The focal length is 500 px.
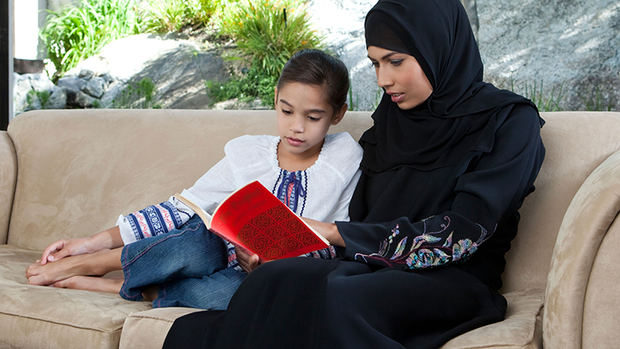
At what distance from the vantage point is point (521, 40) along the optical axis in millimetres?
5180

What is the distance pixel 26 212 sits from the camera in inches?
80.2

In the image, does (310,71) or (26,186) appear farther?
(26,186)

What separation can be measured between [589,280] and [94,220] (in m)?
1.70

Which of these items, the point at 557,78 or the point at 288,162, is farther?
the point at 557,78

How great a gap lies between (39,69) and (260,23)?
9.47 feet

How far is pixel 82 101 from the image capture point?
256 inches

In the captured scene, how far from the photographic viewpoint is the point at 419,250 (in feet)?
3.86

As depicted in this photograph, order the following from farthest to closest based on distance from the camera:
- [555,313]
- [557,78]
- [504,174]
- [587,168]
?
[557,78] > [587,168] > [504,174] > [555,313]

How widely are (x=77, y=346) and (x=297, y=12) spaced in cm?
564

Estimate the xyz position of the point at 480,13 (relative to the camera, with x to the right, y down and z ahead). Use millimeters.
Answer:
(1785, -1681, 5246)

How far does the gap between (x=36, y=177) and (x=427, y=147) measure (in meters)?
1.61

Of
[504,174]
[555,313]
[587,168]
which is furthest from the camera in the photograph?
[587,168]

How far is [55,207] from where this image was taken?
2.01 m

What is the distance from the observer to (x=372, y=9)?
1.45 metres

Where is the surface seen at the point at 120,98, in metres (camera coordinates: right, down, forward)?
(-2.47, -1.00, 6.54)

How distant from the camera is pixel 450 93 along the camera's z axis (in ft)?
4.61

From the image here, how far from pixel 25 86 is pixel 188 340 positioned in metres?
5.78

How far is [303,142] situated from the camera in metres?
1.53

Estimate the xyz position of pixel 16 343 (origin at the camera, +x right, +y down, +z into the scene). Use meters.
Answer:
(-0.76, 0.44, 1.31)

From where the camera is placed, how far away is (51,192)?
80.1 inches

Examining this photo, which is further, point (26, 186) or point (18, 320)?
point (26, 186)

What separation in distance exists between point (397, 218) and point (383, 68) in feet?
1.41
